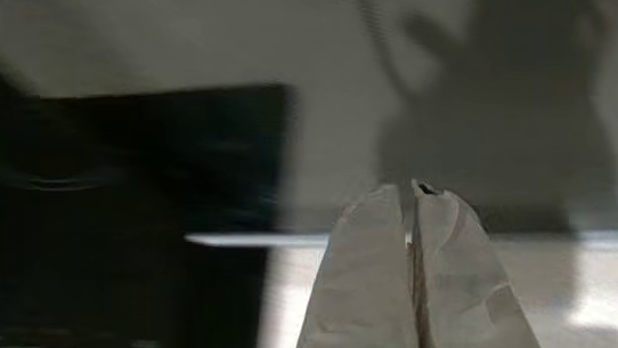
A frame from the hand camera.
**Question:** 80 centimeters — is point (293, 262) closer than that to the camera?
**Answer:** yep

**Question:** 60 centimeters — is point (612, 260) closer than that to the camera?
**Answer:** yep

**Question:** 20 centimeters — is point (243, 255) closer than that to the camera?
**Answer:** nope

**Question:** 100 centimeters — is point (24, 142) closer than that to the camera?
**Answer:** yep

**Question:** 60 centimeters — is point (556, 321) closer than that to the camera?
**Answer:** yep

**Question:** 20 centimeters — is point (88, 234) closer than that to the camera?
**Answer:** nope

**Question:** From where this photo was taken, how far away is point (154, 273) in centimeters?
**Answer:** approximately 42.7 centimeters

